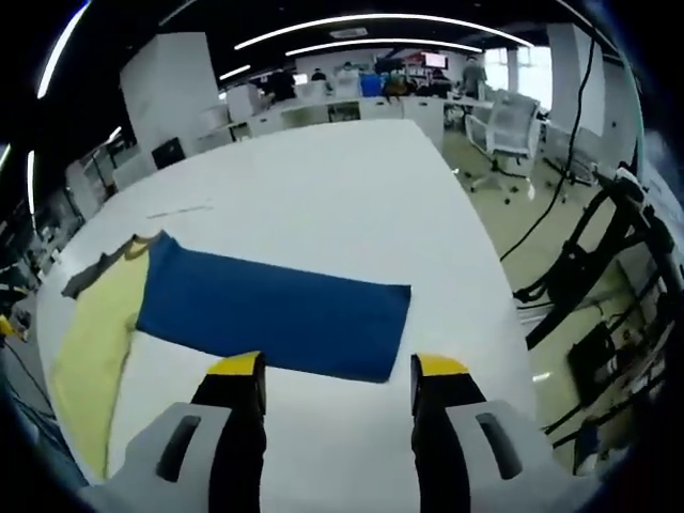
The distance separating the surface at column 492, row 239 and the surface at column 277, row 94 is roughly 14.3 feet.
Going straight from the surface at column 292, row 119 to the surface at column 289, row 97 covers 7.0 feet.
When the surface at column 418, row 99 and the surface at column 277, row 94 are compared by distance to the camera, the closer is the surface at column 418, row 99.
In camera coordinates, the surface at column 430, row 393 has a depth of 0.2 feet.
Relative to the camera, the surface at column 289, row 97 sits at a depth of 11.7 feet.
In this photo, of the surface at column 492, row 239 and the surface at column 292, row 119, the more distant one is the surface at column 292, row 119.
The range from the camera to the surface at column 353, row 70 is 13.8 feet.
